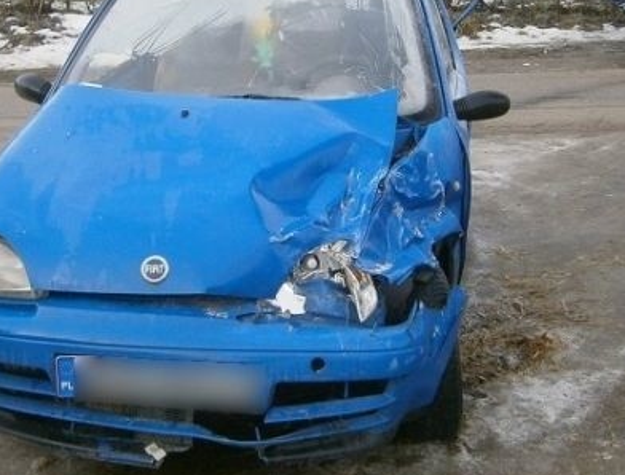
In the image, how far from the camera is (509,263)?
5.67 meters

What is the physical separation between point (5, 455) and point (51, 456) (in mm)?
175

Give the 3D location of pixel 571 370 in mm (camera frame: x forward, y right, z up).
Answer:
(4373, 1062, -547)

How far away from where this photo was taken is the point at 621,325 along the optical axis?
4822mm

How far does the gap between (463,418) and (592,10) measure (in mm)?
12662

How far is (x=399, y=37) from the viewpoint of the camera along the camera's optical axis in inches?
177

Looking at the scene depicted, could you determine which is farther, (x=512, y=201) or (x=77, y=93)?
(x=512, y=201)

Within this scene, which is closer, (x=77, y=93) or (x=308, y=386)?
(x=308, y=386)

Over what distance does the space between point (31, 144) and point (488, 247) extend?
293cm

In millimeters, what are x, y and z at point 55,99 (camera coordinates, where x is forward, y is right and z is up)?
(4107, -961, 521)

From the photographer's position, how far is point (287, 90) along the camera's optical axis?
4.16 m

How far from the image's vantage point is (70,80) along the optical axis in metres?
4.46

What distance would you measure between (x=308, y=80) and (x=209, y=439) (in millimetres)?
1601

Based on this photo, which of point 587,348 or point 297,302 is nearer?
point 297,302

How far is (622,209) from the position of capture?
656 cm

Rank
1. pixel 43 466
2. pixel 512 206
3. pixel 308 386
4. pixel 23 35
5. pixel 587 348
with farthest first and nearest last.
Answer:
1. pixel 23 35
2. pixel 512 206
3. pixel 587 348
4. pixel 43 466
5. pixel 308 386

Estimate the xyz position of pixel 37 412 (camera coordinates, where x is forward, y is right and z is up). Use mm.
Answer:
(3297, -798, -505)

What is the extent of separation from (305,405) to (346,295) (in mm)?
336

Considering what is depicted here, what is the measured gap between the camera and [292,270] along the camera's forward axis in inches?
127

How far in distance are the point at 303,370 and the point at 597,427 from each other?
138 centimetres

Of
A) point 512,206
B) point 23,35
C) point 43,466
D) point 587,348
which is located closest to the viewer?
point 43,466

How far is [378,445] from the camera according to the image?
329 centimetres

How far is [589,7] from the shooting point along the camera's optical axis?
15510mm
